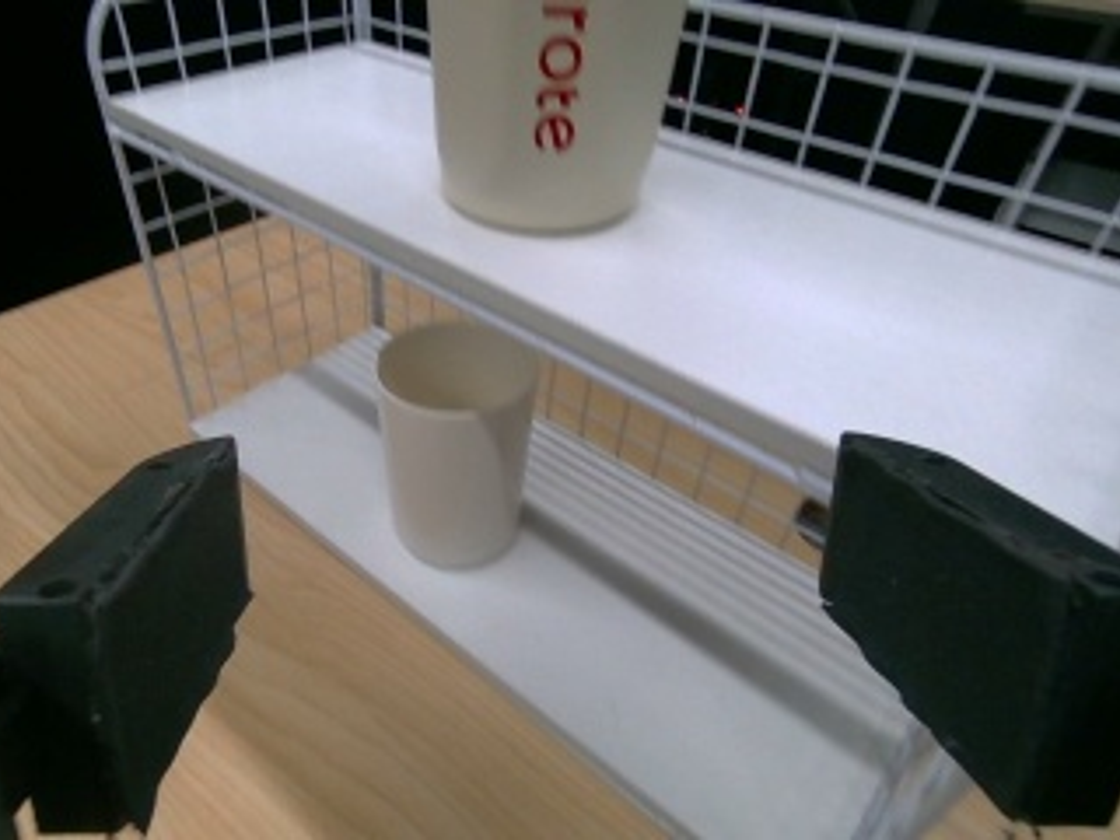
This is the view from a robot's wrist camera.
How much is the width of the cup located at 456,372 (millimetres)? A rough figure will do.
63 mm.
